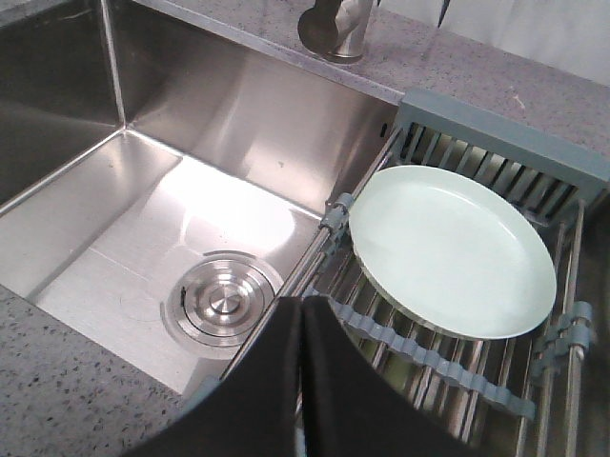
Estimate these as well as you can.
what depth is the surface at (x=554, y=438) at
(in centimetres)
26.8 cm
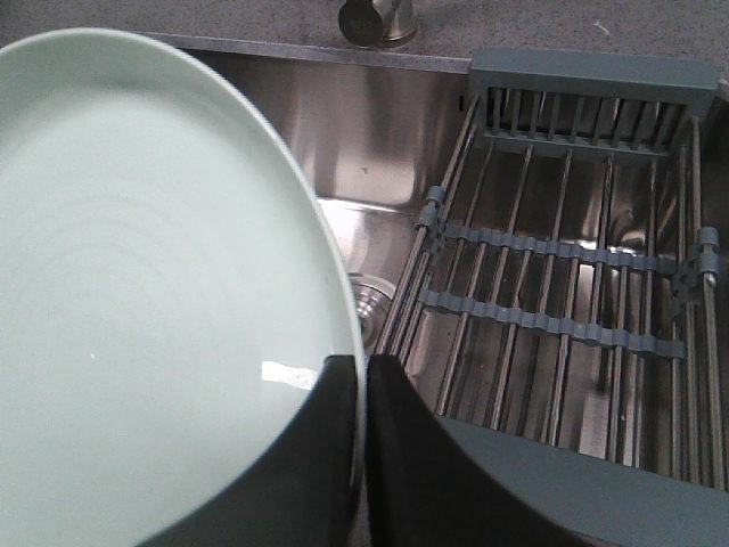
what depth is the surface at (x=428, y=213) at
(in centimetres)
39.5 cm
